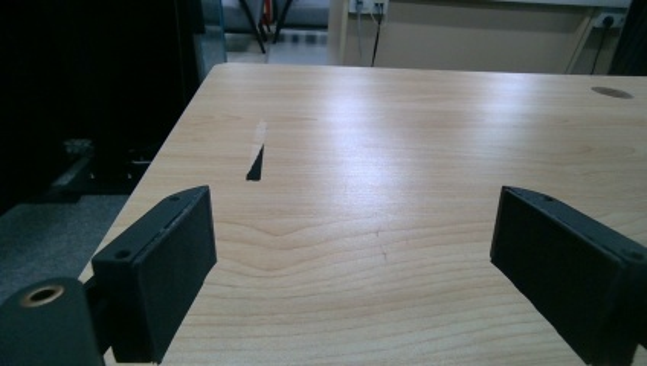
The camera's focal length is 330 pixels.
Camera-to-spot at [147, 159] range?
1281 mm

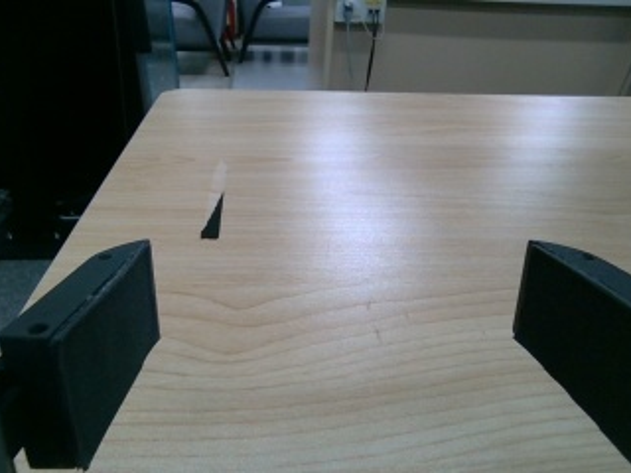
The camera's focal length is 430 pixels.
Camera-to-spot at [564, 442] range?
144 mm

